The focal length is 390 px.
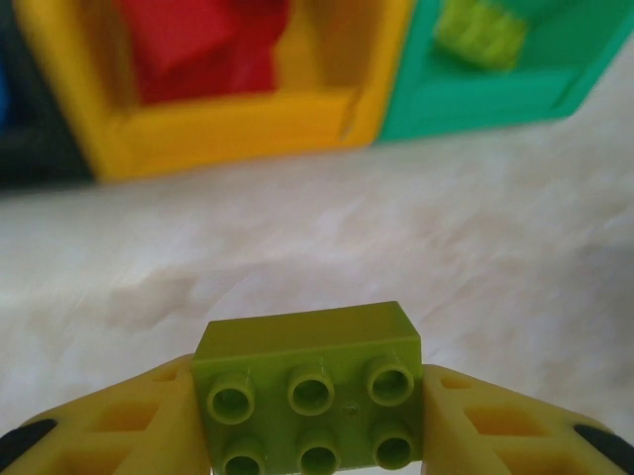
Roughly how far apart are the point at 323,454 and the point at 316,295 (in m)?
0.125

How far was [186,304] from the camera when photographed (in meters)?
0.193

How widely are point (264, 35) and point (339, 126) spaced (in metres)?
0.056

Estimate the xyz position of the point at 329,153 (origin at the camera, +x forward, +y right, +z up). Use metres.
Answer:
(0.212, 0.010, 0.047)

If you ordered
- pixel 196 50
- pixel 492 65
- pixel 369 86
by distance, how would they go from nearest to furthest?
1. pixel 196 50
2. pixel 369 86
3. pixel 492 65

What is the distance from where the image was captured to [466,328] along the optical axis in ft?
0.762

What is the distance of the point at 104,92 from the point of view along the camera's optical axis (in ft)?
0.443

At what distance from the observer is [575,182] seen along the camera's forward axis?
0.253 m

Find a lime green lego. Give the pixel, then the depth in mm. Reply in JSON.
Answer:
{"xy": [308, 380], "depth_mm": 82}

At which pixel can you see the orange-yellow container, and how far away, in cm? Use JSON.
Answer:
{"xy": [238, 125], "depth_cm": 15.8}

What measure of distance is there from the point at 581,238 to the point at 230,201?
0.226m

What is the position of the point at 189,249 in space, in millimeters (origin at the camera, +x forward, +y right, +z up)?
(194, -60, -4)

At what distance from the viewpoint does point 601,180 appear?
0.847ft

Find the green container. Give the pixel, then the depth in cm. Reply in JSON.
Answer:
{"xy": [495, 94], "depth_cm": 18.8}

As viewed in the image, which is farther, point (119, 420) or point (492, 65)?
point (492, 65)

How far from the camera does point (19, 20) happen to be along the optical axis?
0.107m

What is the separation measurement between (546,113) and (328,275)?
146mm

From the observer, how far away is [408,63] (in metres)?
0.155

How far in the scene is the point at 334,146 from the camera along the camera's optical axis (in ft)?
0.587

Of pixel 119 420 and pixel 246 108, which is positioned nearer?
pixel 119 420
